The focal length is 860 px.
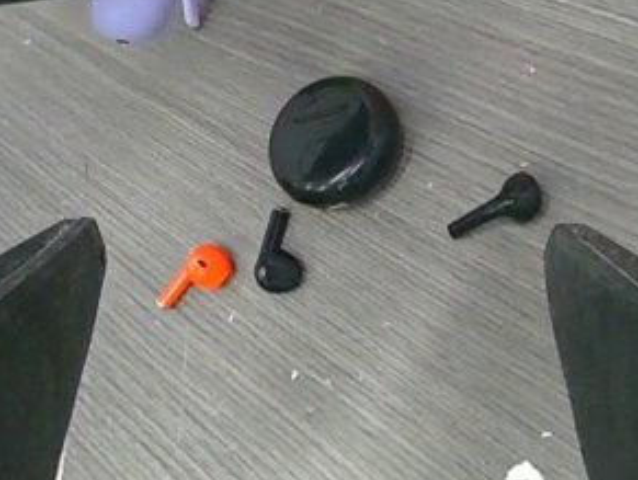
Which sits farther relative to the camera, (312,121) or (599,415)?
(312,121)

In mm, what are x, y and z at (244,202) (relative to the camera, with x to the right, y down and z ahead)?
(-28, -15, 328)

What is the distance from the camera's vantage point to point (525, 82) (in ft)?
0.949

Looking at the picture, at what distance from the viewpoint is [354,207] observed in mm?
305

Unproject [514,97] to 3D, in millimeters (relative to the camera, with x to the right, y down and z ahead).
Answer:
(67, -49, 289)

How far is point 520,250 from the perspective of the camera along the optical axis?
0.271 m

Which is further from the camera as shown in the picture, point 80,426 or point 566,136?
point 80,426

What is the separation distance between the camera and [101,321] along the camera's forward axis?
342 millimetres

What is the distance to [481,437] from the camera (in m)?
0.260

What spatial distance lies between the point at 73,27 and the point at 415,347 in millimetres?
243

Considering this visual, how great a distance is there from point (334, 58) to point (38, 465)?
23.2 centimetres

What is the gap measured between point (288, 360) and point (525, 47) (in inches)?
5.31

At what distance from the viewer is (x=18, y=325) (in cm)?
11.8

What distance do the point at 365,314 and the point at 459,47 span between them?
0.333 ft

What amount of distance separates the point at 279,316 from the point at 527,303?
0.087 meters

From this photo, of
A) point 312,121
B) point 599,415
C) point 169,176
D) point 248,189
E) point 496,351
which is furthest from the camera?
point 169,176

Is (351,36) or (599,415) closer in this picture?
(599,415)

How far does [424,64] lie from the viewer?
1.018 ft

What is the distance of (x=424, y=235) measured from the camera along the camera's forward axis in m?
0.289

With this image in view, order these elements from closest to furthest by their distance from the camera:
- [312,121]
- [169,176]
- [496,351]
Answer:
[496,351]
[312,121]
[169,176]

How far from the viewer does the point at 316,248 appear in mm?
307

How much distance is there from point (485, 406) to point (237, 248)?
11.0 centimetres

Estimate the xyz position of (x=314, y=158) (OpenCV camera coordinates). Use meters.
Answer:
(-0.001, -0.028, 0.295)
